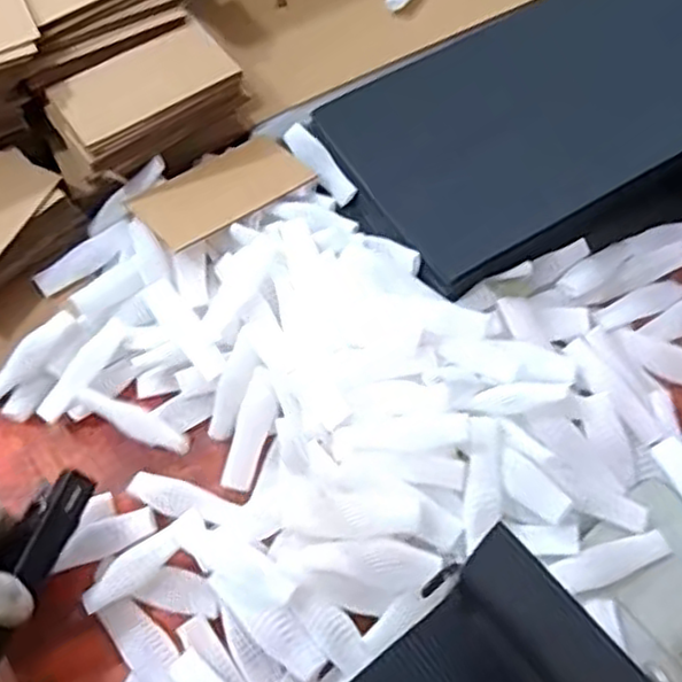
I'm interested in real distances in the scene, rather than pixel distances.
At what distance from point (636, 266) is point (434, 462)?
0.839ft

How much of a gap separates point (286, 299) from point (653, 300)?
29.4 cm

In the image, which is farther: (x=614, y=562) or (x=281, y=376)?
(x=281, y=376)

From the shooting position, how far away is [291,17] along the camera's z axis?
78.1cm

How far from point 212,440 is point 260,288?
0.119 metres

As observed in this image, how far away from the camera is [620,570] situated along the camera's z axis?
0.500 metres

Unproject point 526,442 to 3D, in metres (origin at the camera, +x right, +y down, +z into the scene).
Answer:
(0.127, 0.069, 0.527)

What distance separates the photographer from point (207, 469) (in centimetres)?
58.1

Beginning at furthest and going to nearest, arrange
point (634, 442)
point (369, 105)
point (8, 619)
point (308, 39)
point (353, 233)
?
1. point (308, 39)
2. point (369, 105)
3. point (353, 233)
4. point (634, 442)
5. point (8, 619)

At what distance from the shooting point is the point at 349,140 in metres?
0.656

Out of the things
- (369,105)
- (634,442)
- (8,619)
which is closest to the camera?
(8,619)

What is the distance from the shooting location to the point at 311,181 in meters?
0.646

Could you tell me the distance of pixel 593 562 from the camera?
50.0 cm

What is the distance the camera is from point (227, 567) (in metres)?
0.516

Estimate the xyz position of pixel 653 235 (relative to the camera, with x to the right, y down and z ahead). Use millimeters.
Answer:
(265, -89, 639)

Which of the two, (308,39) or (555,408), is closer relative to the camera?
(555,408)

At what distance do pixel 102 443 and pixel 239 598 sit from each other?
17.4cm

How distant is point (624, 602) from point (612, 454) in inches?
3.88

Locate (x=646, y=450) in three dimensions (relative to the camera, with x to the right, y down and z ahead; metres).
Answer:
(0.216, 0.077, 0.541)

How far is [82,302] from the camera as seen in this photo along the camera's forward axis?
2.046 feet

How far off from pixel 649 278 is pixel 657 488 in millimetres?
180

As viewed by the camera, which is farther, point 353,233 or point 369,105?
point 369,105

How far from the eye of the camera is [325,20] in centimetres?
77.3
